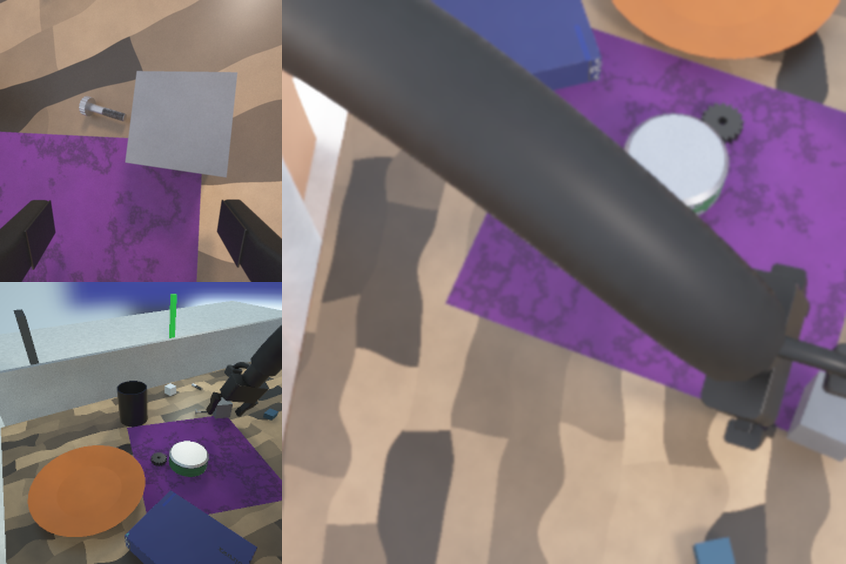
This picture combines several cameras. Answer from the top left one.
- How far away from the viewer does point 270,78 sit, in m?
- Point 270,78 sits about 0.109 m away.
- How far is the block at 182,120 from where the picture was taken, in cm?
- I'd say 7.7 cm.
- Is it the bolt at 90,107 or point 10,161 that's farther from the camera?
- I'd go with point 10,161.
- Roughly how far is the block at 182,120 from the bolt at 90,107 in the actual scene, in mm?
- They're about 75 mm apart.
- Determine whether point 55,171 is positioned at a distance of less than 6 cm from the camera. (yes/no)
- no
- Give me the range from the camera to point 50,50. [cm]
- About 15.1 cm.
